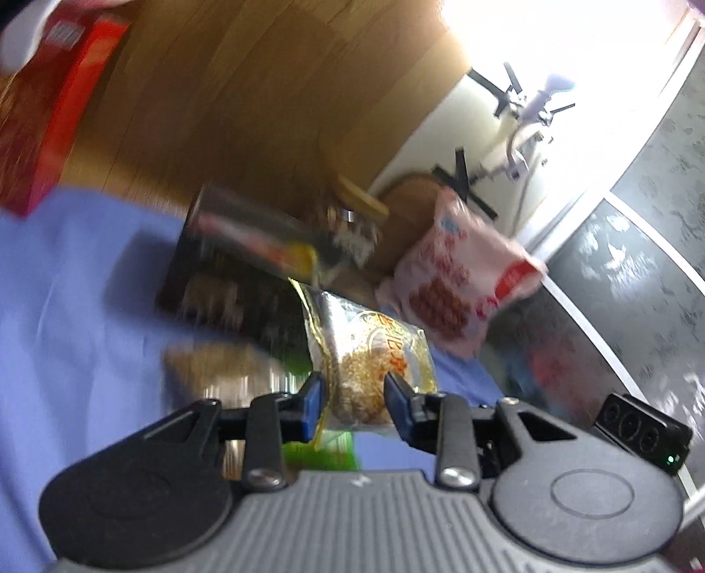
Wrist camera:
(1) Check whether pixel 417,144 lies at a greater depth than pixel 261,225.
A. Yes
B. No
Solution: A.
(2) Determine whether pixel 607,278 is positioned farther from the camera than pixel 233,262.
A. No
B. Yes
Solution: B.
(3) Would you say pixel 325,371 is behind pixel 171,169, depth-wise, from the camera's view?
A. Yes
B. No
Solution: B.
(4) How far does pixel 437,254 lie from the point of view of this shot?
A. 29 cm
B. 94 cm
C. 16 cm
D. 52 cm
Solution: D.
